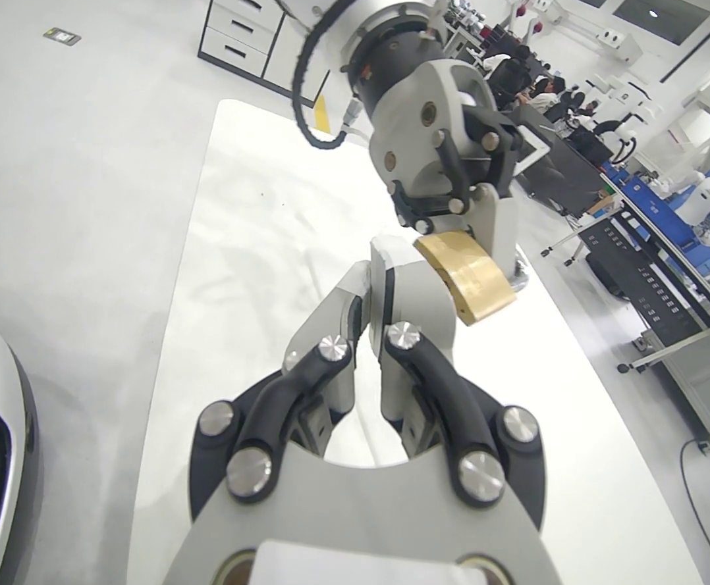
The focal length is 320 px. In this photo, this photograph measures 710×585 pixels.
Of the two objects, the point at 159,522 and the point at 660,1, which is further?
the point at 660,1

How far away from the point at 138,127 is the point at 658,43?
714.3 centimetres

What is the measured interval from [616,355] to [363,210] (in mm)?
2506

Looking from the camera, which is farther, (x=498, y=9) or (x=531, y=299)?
(x=498, y=9)

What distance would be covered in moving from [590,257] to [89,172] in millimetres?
3855

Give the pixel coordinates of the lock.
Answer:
(471, 279)

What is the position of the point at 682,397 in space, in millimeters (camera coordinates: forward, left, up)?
(2297, -2495, -813)

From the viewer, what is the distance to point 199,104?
161.2 centimetres

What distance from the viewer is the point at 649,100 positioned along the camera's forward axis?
265.1 centimetres

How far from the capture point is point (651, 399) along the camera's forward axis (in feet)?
6.600

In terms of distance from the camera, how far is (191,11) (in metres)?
2.116

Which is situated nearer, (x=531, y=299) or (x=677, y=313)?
(x=531, y=299)

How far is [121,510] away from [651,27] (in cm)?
793.8

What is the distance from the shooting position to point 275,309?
294 millimetres

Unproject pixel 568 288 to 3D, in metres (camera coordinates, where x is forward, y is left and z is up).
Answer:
(2.394, -1.659, 0.033)

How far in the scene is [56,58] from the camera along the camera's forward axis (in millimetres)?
1226

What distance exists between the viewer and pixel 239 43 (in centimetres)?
182.0

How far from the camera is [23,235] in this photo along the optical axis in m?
0.858
